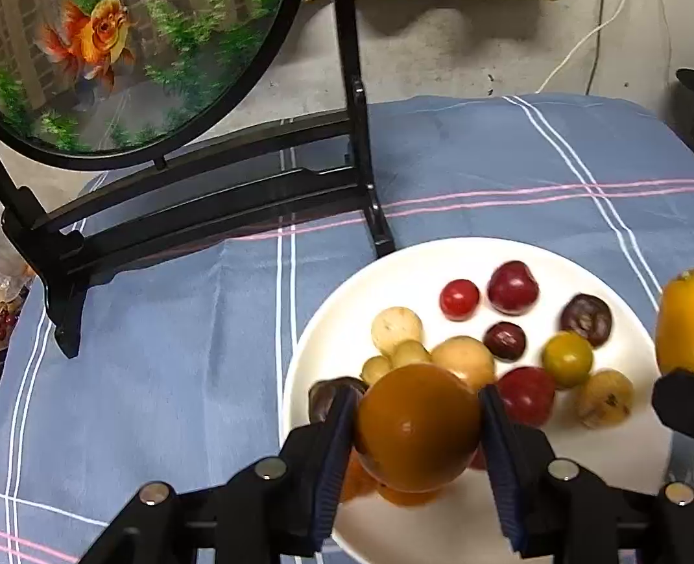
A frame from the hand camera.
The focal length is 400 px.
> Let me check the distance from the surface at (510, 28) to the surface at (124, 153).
~92.2 cm
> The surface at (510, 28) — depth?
~78.2 cm
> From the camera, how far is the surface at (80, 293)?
~37.5 cm
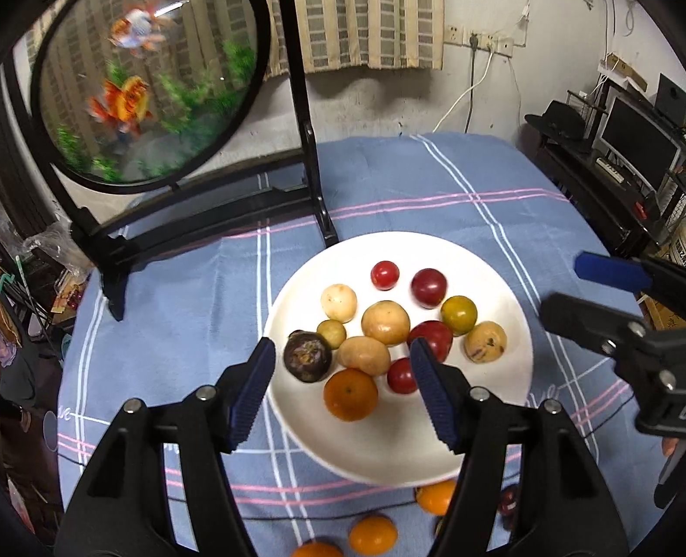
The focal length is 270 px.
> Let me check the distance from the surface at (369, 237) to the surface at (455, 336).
~14.2 cm
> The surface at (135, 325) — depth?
~28.1 cm
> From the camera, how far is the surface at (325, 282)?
~28.2 cm
